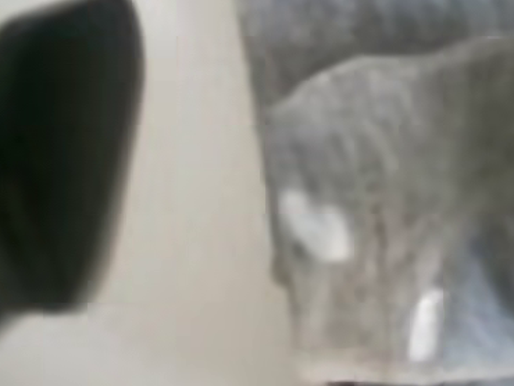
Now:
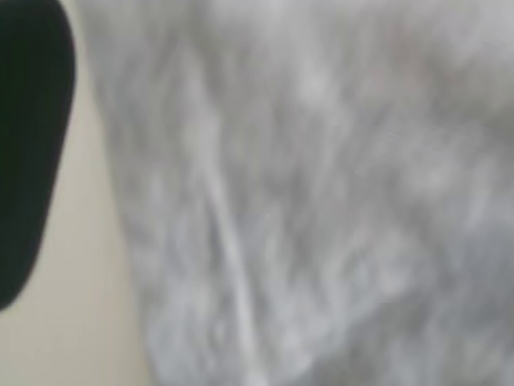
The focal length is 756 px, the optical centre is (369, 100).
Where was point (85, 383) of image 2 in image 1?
out of view
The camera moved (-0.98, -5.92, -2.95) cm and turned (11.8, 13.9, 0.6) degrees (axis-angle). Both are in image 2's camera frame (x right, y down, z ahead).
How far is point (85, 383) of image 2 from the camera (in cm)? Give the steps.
Match in image 1: out of view, so can't triangulate
Depth by eye ≈ 15.8 cm
